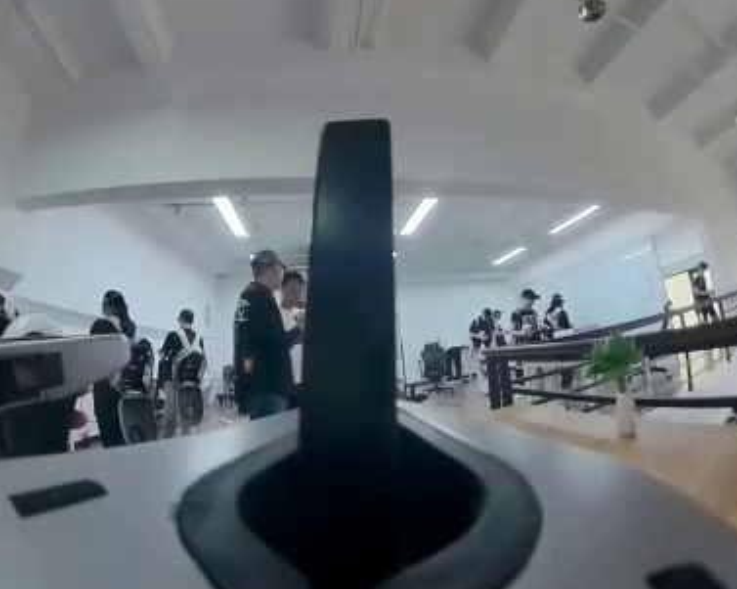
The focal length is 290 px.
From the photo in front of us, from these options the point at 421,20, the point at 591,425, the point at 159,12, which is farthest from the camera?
the point at 421,20

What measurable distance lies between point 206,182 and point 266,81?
0.956m

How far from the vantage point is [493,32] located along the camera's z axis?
6.249 ft

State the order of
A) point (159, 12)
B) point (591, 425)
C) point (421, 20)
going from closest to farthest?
point (591, 425), point (159, 12), point (421, 20)

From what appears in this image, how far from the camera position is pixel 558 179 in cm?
213.4

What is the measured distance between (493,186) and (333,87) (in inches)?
57.19

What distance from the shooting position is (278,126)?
5.878 feet

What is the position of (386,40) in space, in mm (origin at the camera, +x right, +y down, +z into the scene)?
(159, -2207, 2015)

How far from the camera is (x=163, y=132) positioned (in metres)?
1.657

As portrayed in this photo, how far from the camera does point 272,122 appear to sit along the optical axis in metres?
1.789

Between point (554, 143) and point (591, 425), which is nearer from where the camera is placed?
point (591, 425)

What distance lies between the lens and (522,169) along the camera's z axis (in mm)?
2070

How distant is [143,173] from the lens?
5.250 feet

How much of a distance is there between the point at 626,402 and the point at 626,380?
0.066m

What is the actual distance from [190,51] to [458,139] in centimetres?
240.0

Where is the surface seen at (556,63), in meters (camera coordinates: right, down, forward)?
(2.068, -2.439, 2.287)

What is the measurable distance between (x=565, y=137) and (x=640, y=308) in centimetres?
372.1

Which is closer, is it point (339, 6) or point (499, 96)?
point (339, 6)

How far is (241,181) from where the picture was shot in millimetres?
1712

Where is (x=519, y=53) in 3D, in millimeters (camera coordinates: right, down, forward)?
(1551, -2389, 2202)

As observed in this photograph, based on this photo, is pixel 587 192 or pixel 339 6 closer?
pixel 339 6

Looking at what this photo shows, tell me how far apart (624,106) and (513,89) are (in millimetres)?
2076

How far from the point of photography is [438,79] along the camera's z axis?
2080 millimetres
